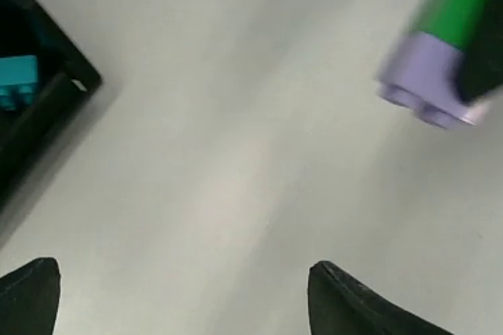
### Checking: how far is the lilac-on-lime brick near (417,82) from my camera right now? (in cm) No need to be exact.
18 cm

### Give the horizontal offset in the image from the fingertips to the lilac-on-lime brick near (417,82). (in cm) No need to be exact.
8 cm right

